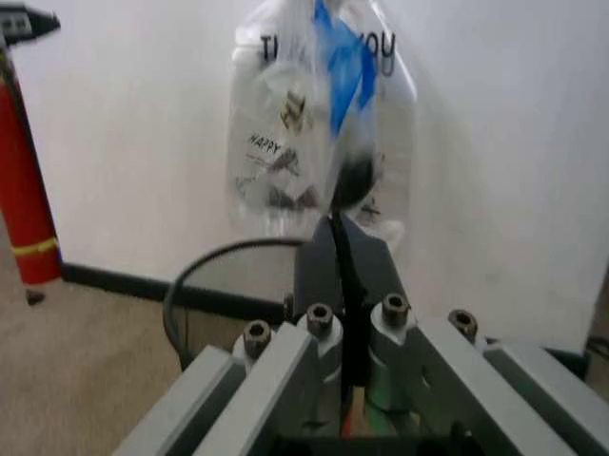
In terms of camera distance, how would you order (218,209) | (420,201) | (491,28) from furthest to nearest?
(218,209)
(420,201)
(491,28)

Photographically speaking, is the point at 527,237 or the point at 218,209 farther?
the point at 218,209

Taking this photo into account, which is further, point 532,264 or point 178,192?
point 178,192

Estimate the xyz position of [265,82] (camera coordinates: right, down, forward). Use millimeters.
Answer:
(-66, -195, 543)

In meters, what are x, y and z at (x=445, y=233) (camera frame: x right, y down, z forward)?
(0.274, 0.005, 0.587)

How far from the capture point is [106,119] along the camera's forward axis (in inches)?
28.17

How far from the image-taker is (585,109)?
0.484 meters

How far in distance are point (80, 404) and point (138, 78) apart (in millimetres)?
508

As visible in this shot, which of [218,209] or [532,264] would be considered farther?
[218,209]

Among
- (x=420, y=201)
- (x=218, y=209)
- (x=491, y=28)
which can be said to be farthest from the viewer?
(x=218, y=209)

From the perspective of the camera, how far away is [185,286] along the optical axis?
771 mm

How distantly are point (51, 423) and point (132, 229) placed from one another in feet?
1.144

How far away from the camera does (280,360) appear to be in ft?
0.237

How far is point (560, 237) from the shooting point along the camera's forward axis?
54.0cm

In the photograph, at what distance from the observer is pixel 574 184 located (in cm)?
51.4

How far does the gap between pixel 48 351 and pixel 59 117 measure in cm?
42.0

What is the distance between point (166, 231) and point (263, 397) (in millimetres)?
759

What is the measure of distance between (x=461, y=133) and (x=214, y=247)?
54.2 cm

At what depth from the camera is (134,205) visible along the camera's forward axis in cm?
75.6

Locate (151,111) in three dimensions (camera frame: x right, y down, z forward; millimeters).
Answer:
(-333, -196, 679)

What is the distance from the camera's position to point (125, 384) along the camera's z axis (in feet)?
2.014

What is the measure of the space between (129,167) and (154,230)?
125mm

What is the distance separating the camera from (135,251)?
791mm
